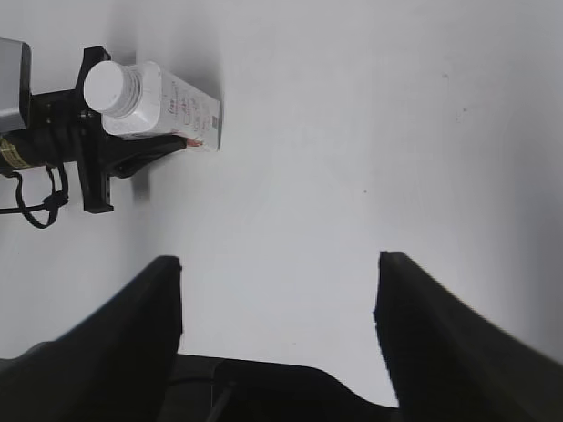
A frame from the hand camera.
The camera is separated from the bottle at column 163, row 105 by 350mm.
Relative to the camera, the spot at pixel column 436, row 219 sits at a depth of 360mm.
From the viewpoint of this photo, the spot at pixel column 105, row 250 is 486mm away.
Measured in 3D, the distance from the bottle at column 163, row 105 to the spot at pixel column 436, row 219 is 236mm.
Between the spot at pixel column 354, row 278 and the spot at pixel column 537, row 372, the object deeper in the scene is the spot at pixel column 354, row 278.
The depth of the spot at pixel column 142, row 213 is 470mm.
In camera coordinates, the spot at pixel column 250, row 185 has a depth of 424mm.
